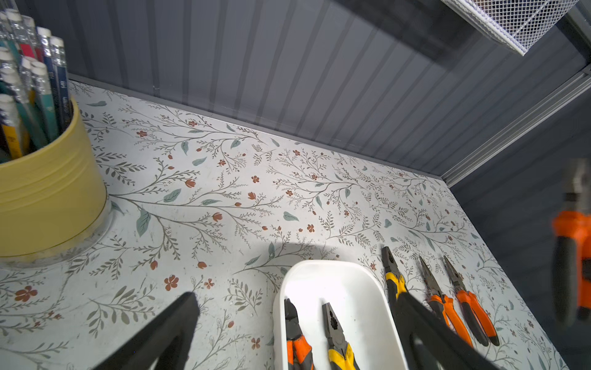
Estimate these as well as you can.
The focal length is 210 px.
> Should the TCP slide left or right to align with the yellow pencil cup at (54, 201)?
left
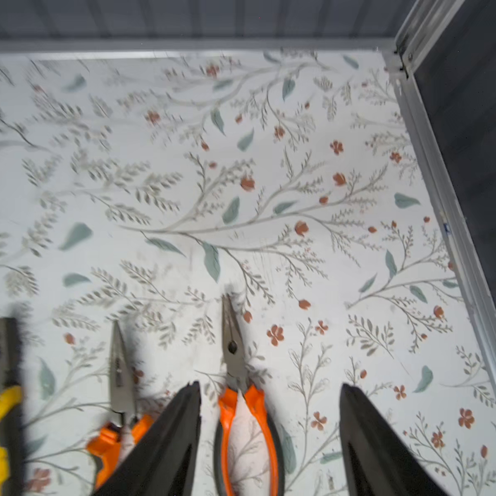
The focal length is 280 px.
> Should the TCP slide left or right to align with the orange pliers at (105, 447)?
left
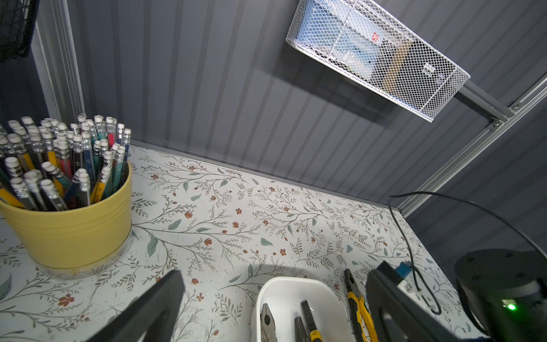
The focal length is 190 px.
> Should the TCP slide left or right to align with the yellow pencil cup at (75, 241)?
left
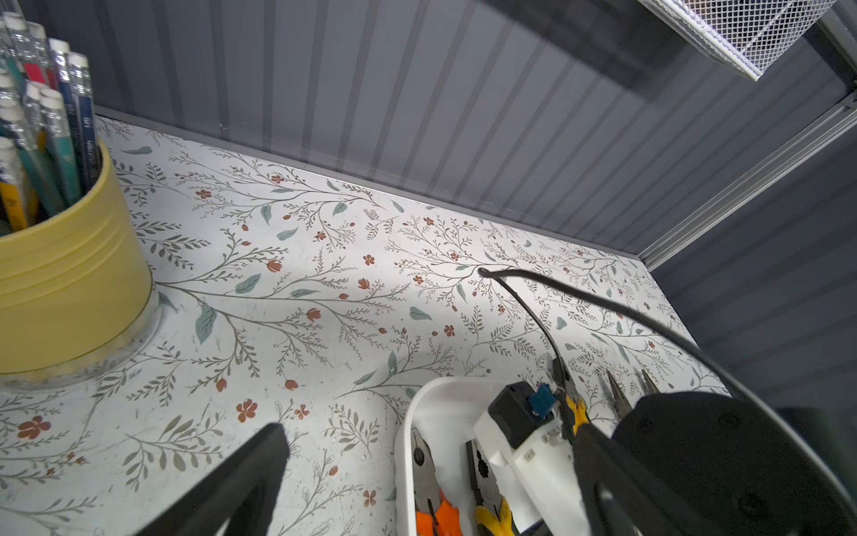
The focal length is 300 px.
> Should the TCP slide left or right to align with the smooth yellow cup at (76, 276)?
left
